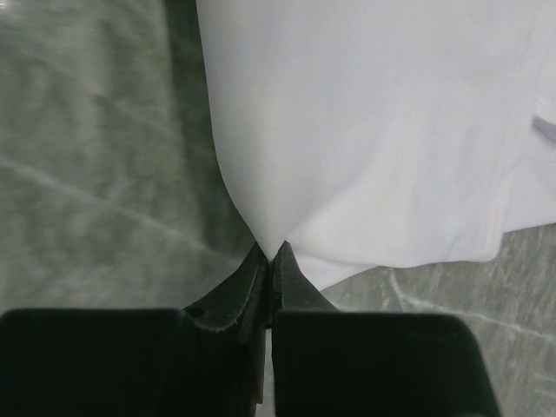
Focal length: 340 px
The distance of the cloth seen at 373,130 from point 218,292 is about 12.6 cm.
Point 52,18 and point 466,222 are 23.6 cm apart.
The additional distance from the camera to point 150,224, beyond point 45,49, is 3.2 cm.
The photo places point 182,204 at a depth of 15.7 cm.
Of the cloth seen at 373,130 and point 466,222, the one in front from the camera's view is the cloth seen at 373,130.
